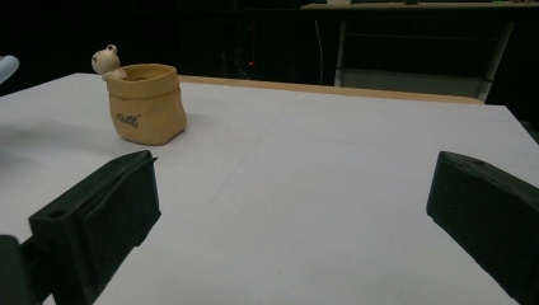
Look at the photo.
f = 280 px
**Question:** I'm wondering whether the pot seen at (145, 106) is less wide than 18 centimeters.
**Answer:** yes

